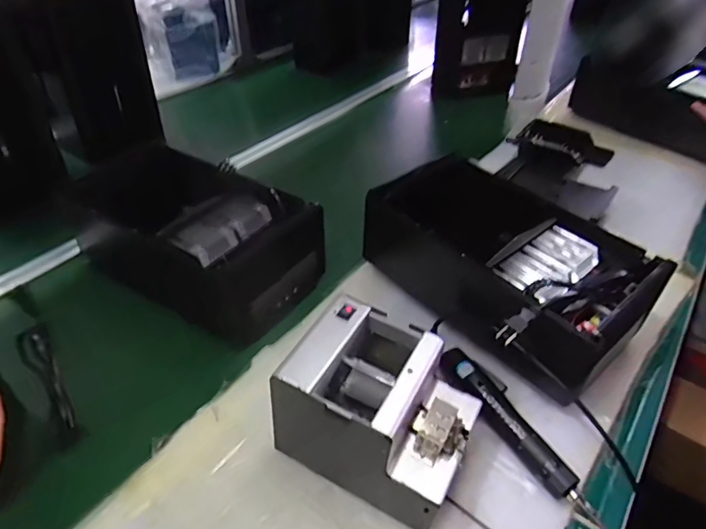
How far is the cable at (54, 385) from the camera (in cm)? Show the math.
Opposite edges: (28, 328), (70, 445)
Actual size ≈ 14.4 cm
Size in pixels = sqrt((70 - 28)^2 + (445 - 328)^2) = 124 px
Focal length ≈ 500 px
Distance = focal length * actual size / size in pixels = 500 * 14.4 / 124 = 58.1 cm
